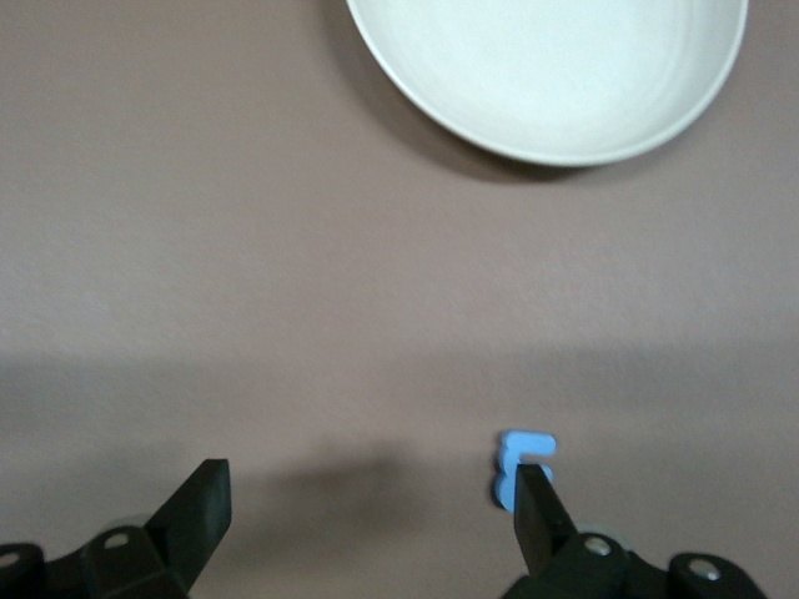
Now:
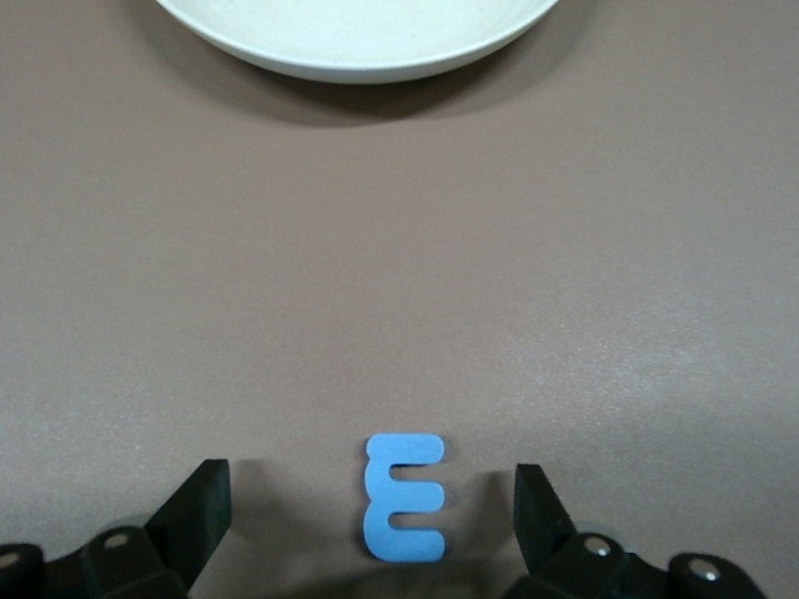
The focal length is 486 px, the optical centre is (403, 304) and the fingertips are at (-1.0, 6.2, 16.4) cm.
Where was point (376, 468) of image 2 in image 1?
[511, 455]
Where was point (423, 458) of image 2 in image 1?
[541, 451]
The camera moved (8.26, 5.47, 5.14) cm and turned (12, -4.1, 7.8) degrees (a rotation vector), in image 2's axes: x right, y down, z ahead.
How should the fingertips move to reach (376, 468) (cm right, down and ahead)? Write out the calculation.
Match in image 1: (511, 455)
Lens distortion: small
With the camera's turn undone = (511, 455) rotated by (-12, 4.1, -7.8) degrees = (589, 560)
Disparity in x = 589 − 376 = 213 px
Pixels from centre = 589 − 403 = 186 px
Depth = (focal length × move right − pixels from centre × move ahead) / disparity = (486 × 8.26 − 186 × 5.14) / 213 = (4014.36 − 956.04) / 213 = 3058.32 / 213 = 14.4 cm
Right of the camera = (x − centre x) × depth / focal length = (376 − 403) × 14.4 / 486 = -0.8 cm
Down from the camera = (y − centre y) × depth / focal length = (468 − 304) × 14.4 / 486 = 4.9 cm
From the fingertips = (right, down, depth) − fingertips = (-0.8, 4.9, 14.4) − (-1.0, 6.2, 16.4) = (0.2, -1.3, -2.0) cm
Would the fingertips close on that exact spot? maybe
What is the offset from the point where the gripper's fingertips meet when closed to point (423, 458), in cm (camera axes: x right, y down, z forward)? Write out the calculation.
Match in image 1: (541, 451)
Lens distortion: small
With the camera's turn undone = (541, 451) rotated by (-12, 4.1, -7.8) degrees = (622, 551)
Disparity in x = 622 − 423 = 199 px
Pixels from centre = 622 − 403 = 219 px
Depth = (focal length × move right − pixels from centre × move ahead) / disparity = (486 × 8.26 − 219 × 5.14) / 199 = (4014.36 − 1125.66) / 199 = 2888.7 / 199 = 14.5 cm
Right of the camera = (x − centre x) × depth / focal length = (423 − 403) × 14.5 / 486 = 0.6 cm
Down from the camera = (y − centre y) × depth / focal length = (458 − 304) × 14.5 / 486 = 4.6 cm
From the fingertips = (right, down, depth) − fingertips = (0.6, 4.6, 14.5) − (-1.0, 6.2, 16.4) = (1.6, -1.6, -1.9) cm
Would the fingertips close on that exact spot? maybe
